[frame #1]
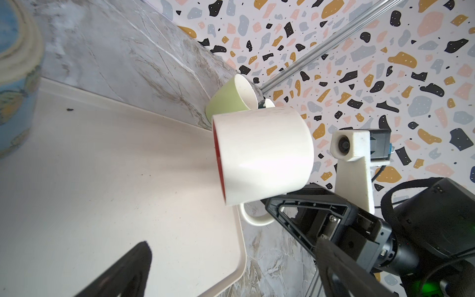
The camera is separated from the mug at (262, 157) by 132 millimetres.
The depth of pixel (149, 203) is 227 millimetres.
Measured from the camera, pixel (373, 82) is 579 millimetres away.
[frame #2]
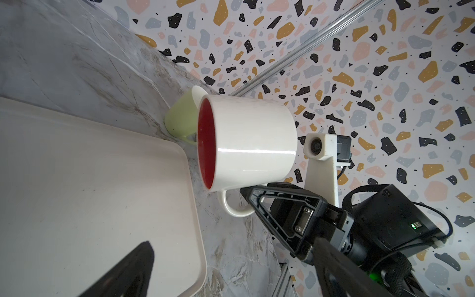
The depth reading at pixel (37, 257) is 163 millimetres.
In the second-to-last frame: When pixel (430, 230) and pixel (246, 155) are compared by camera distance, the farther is pixel (430, 230).
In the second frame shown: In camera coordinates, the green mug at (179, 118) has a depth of 351 millimetres.
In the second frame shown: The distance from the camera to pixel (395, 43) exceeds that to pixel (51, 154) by 373 millimetres.
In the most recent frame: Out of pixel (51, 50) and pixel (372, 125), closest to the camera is pixel (51, 50).
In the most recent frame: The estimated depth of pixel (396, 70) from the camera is 570 millimetres.
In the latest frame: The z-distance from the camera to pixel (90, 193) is 217 millimetres.
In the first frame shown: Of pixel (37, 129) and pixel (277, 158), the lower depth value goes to pixel (277, 158).
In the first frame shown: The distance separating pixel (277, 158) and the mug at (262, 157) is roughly 13 millimetres.
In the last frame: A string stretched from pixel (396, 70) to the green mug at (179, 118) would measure 731 millimetres.
